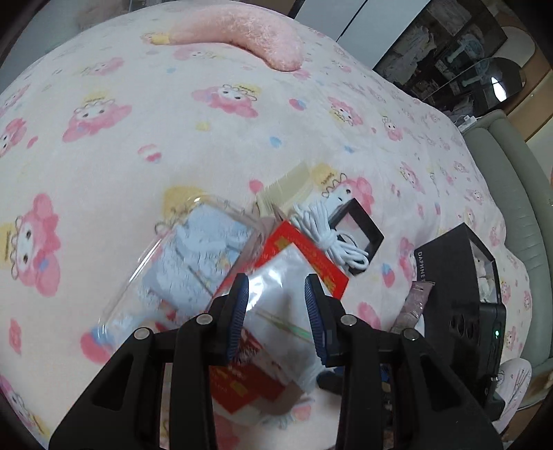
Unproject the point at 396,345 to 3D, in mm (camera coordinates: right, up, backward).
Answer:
(46, -46, -62)

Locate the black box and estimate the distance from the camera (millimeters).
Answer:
(453, 273), 232 millimeters

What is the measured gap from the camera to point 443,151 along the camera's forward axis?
0.66m

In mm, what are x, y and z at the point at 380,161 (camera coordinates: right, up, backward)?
(193, 117, -343)

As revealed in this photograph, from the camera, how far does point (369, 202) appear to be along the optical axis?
0.28m

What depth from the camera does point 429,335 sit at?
0.751 feet

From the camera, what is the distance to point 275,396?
121 millimetres

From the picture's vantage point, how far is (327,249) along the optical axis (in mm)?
204

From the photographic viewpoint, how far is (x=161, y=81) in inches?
8.47

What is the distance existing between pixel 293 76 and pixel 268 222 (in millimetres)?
338

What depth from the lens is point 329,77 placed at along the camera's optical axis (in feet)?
1.39

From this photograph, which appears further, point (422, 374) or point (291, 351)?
point (291, 351)

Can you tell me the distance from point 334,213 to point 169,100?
9.61 inches

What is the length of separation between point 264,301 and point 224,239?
5.4cm

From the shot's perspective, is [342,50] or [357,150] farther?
[342,50]

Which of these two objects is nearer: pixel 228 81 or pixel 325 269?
pixel 325 269

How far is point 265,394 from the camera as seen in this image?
12.0cm

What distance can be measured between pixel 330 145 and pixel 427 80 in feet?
6.66
